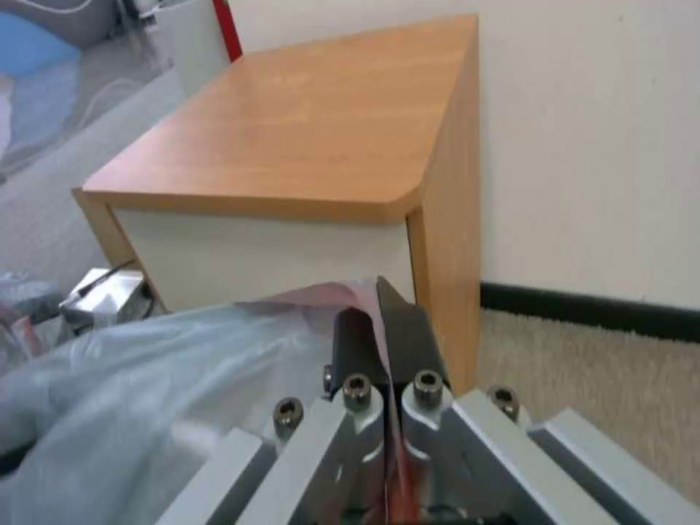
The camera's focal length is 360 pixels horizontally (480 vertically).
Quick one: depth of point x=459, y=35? ~44.2 cm
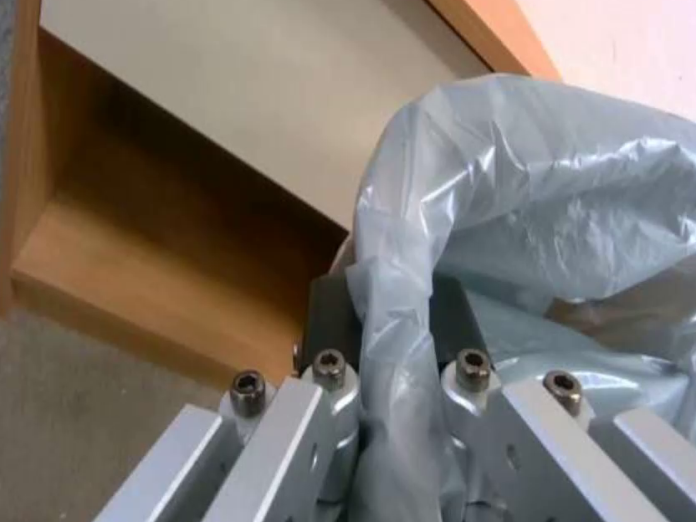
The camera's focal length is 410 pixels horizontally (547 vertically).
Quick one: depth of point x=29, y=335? ~41.3 cm
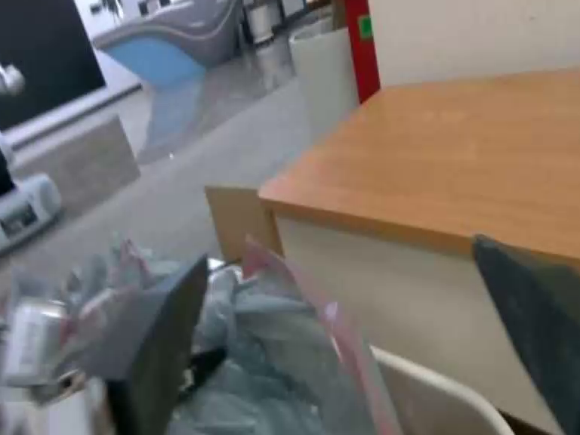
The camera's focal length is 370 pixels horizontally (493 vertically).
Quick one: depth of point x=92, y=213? ~237.6 cm
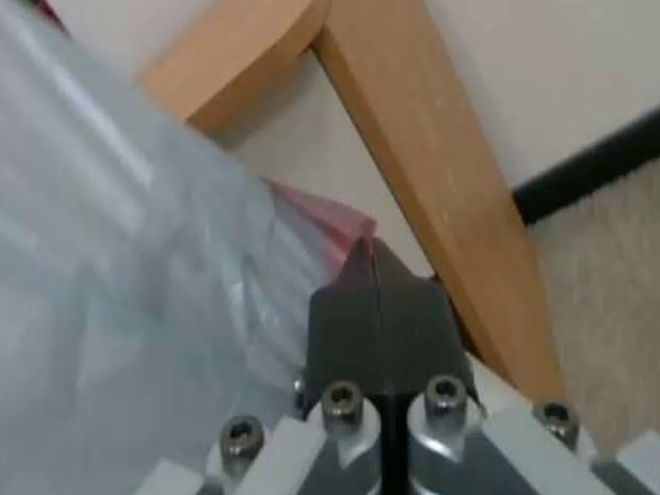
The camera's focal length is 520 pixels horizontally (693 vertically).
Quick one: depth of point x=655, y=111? ~68.1 cm
